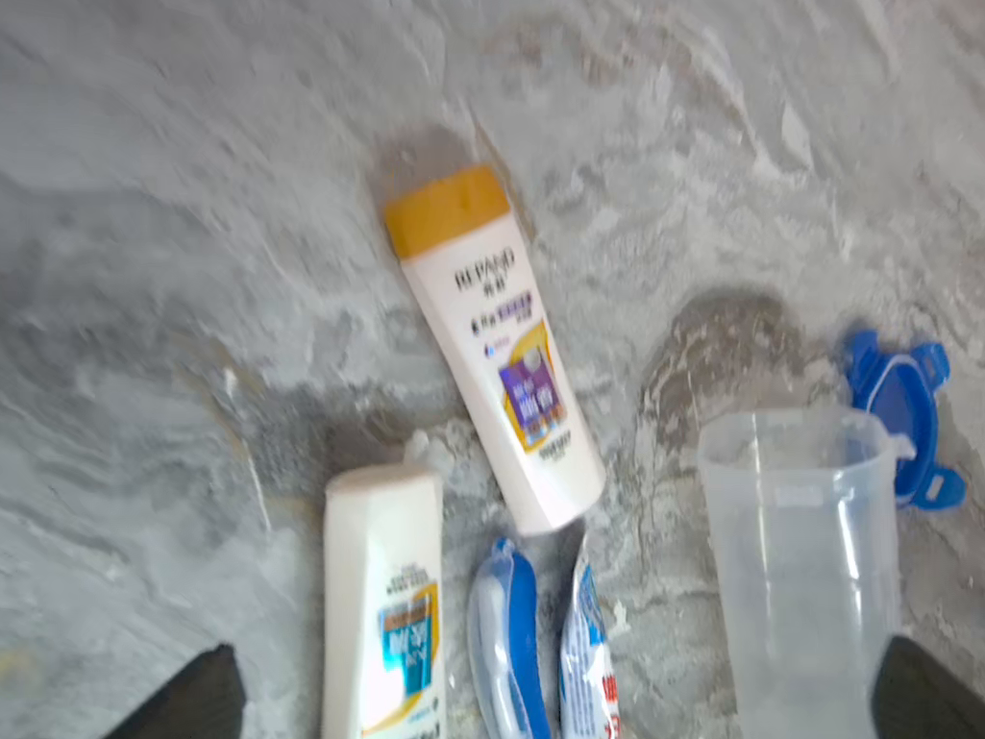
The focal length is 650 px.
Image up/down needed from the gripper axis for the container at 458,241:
up
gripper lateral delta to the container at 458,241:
1.2 in to the left
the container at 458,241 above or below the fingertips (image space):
above
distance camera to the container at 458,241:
8.0 in
